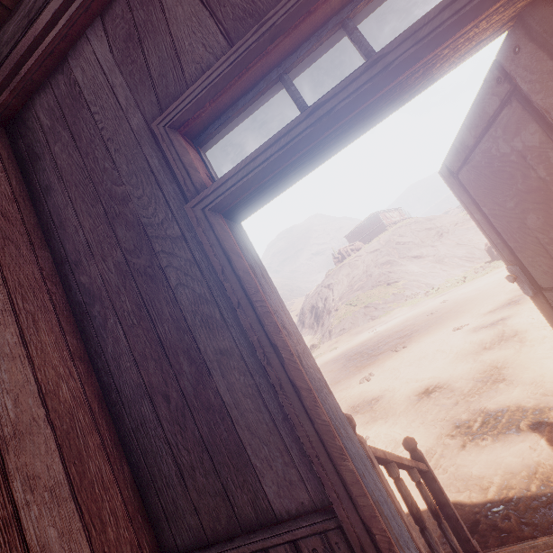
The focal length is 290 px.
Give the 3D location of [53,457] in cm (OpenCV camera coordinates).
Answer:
(-101, 82, 129)

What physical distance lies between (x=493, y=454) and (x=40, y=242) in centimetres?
526

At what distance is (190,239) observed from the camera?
1459 millimetres

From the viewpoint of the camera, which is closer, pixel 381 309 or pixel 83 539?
pixel 83 539

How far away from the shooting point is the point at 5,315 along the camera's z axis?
1.42 meters

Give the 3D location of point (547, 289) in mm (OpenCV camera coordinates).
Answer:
(1947, 95, 2103)

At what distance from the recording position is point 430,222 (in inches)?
1323

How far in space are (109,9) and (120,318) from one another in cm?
183

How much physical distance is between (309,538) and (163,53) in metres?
2.42

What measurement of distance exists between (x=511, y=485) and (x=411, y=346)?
27.6 ft

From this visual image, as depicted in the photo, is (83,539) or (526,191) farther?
(526,191)

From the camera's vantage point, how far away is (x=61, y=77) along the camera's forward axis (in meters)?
1.84

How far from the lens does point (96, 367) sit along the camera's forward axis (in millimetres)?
1646

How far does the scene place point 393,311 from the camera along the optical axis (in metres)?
23.9

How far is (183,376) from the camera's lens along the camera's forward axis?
56.8 inches

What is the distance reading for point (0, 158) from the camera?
73.8 inches

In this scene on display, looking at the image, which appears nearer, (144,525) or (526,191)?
(144,525)

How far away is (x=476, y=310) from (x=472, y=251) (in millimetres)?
21335

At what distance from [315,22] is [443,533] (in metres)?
3.23

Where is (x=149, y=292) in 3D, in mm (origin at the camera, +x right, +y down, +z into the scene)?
(-686, 85, 1537)

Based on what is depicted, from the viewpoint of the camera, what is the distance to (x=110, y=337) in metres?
1.62

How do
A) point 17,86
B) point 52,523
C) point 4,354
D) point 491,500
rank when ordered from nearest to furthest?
1. point 52,523
2. point 4,354
3. point 17,86
4. point 491,500

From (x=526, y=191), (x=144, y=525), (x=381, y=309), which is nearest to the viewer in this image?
(x=144, y=525)
